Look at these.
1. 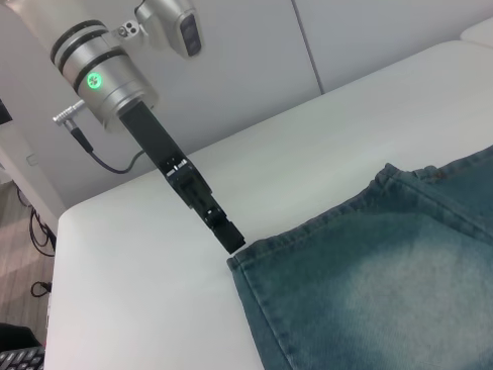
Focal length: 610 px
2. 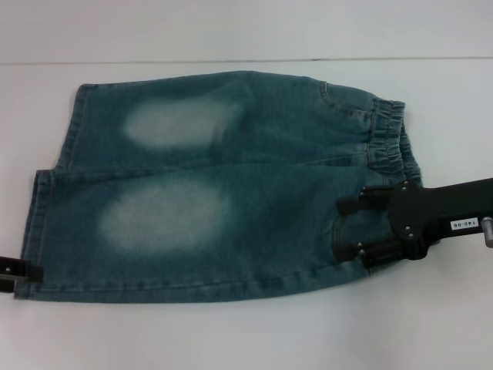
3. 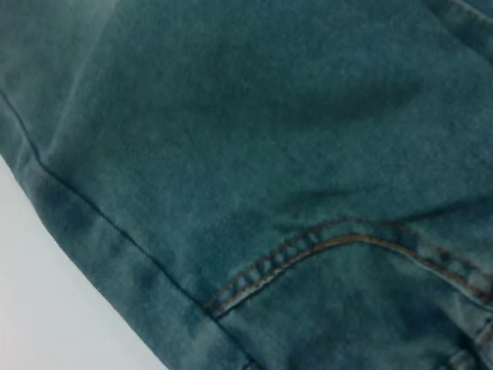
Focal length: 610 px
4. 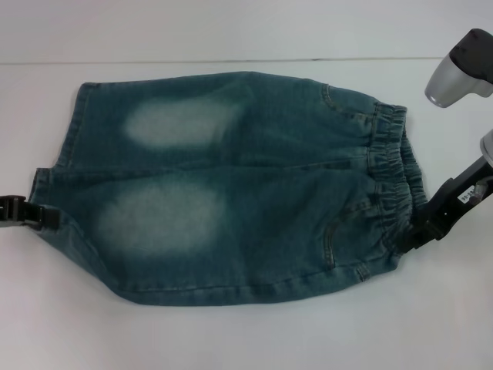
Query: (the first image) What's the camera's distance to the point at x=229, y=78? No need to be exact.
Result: About 81 cm from the camera.
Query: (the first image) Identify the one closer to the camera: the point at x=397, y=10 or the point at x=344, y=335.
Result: The point at x=344, y=335 sits closer.
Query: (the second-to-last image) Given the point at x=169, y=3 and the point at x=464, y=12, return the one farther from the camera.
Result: Looks like the point at x=169, y=3.
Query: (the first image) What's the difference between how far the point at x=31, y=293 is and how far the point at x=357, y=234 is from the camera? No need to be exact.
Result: Around 198 cm, I think.
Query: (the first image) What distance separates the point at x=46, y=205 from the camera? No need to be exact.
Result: Close to 193 cm.
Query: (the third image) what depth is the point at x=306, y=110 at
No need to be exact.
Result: It's roughly 24 cm from the lens.
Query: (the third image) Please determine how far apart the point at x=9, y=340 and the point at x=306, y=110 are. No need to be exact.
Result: About 16 cm, straight-line.
